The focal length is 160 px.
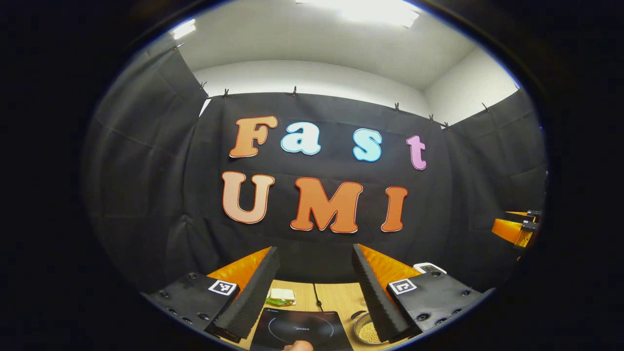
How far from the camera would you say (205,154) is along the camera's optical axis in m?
0.865

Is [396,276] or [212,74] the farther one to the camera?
[212,74]

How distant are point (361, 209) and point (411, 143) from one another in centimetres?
65.4

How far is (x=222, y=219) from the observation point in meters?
0.763

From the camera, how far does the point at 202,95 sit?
36.81 inches

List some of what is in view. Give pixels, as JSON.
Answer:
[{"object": "black induction cooktop", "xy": [300, 328]}, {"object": "sandwich", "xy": [281, 296]}, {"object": "pot", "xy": [367, 333]}]

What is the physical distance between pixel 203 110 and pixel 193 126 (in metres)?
0.250

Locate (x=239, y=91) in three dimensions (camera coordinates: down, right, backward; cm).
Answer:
(-104.6, -77.7, -132.1)

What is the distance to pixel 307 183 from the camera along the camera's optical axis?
80.8 centimetres

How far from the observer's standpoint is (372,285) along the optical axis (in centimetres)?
7.0

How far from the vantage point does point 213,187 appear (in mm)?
813

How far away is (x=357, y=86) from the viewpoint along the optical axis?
148.7 centimetres

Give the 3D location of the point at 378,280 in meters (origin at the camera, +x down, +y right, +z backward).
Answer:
(0.079, 0.045, -0.076)

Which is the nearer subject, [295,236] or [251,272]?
[251,272]

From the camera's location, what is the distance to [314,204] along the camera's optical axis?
2.586 feet

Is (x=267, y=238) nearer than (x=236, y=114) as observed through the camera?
Yes

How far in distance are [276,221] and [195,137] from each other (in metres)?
0.868

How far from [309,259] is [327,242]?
148 millimetres
